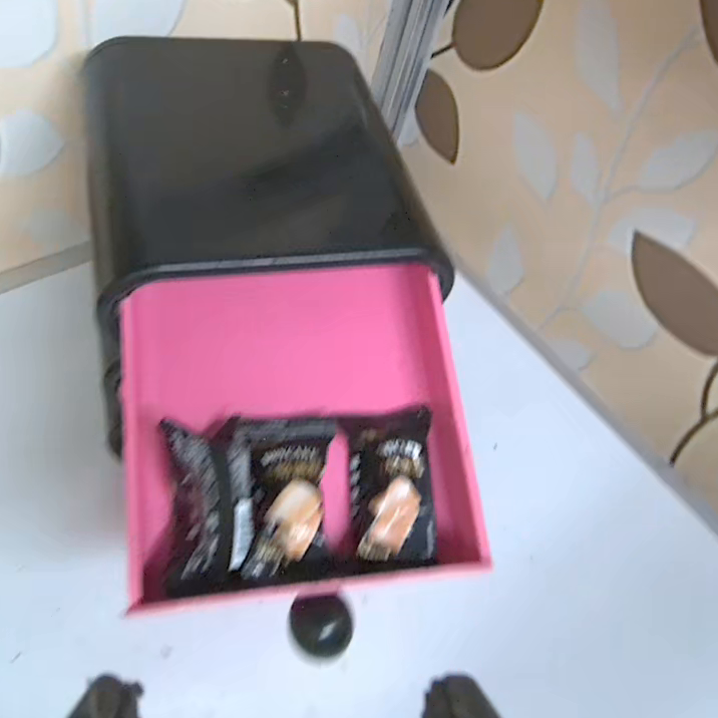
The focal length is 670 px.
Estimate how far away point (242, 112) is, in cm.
40.2
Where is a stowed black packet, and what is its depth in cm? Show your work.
Pixel: (392, 503)
Endpoints: (350, 489), (431, 485)
Apparent span = sqrt((431 - 350)^2 + (489 - 485)^2) = 81 px
Real span: about 4.1 cm
Distance from the camera = focal length * real span / apparent span = 670 * 4.1 / 81 = 33.9 cm
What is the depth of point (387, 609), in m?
0.427
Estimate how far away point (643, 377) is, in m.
0.588
